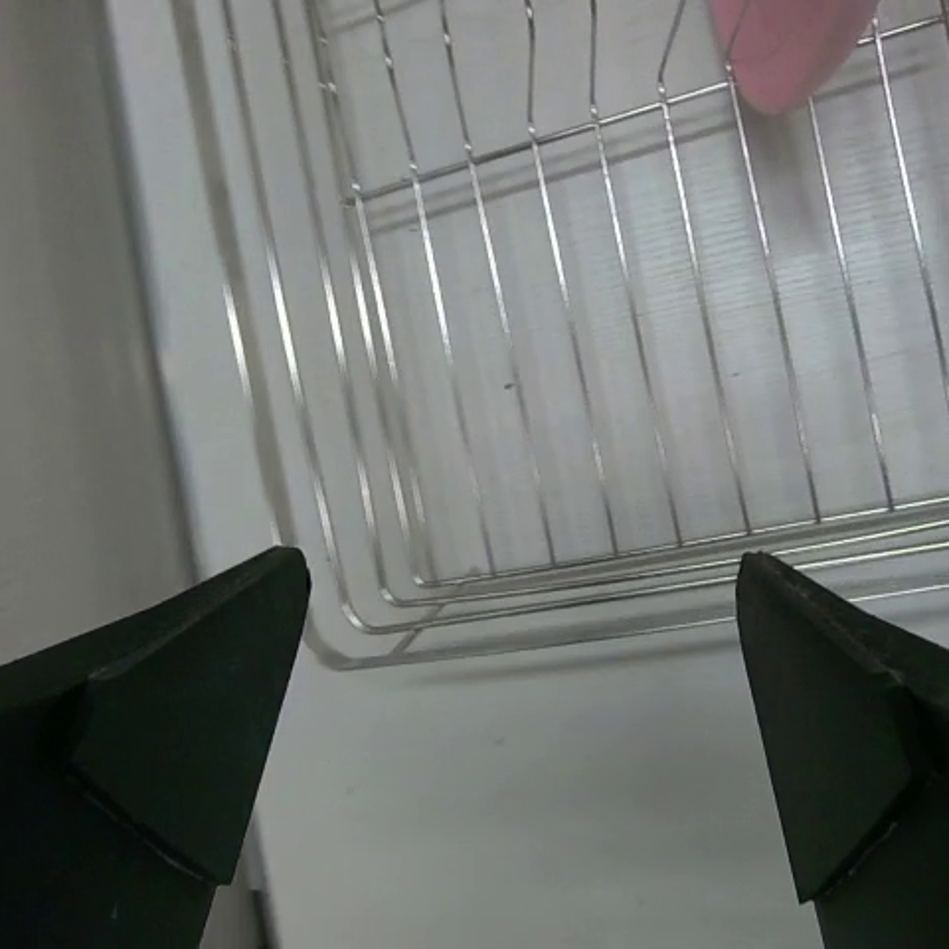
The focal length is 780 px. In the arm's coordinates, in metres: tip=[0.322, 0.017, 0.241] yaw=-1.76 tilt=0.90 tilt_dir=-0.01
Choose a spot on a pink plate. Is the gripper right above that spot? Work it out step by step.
Pink plate: at (793, 40)
Spot straight below the gripper: (646, 515)
Offset right in the picture ~ 0.061 m
Offset up in the picture ~ 0.169 m
Picture right, in the arm's axes = (cos(yaw), sin(yaw)) = (cos(-1.76), sin(-1.76)) = (-0.188, -0.982)
Picture up, in the arm's axes = (-sin(yaw), cos(yaw)) = (0.982, -0.188)
Move = offset right * picture right + offset up * picture up = 0.061 * (-0.188, -0.982) + 0.169 * (0.982, -0.188) = (0.154, -0.092) m
Goal = tip + move = (0.322, 0.017) + (0.154, -0.092) = (0.476, -0.075) m
Distance to move = sqrt(0.154**2 + (-0.092)**2) = 0.179 m
Lined up (within 0.02 m)? 0.179 >= 0.02, so no
